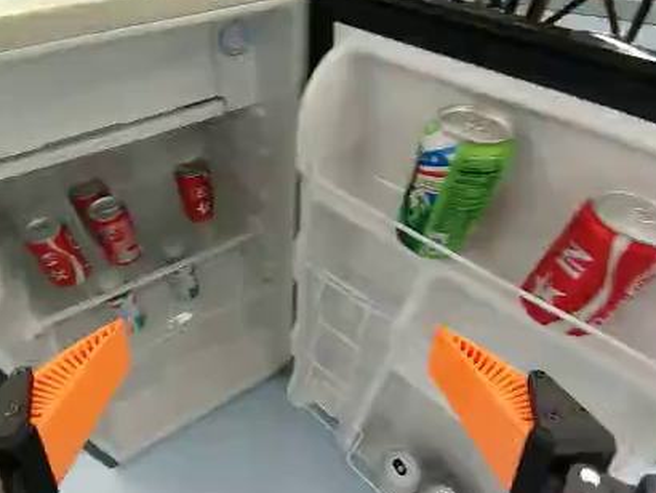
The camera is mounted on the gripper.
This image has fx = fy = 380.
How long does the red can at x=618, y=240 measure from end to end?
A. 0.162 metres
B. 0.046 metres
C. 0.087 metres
C. 0.087 metres

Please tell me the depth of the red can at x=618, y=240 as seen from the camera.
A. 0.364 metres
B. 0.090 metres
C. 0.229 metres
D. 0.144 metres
C. 0.229 metres

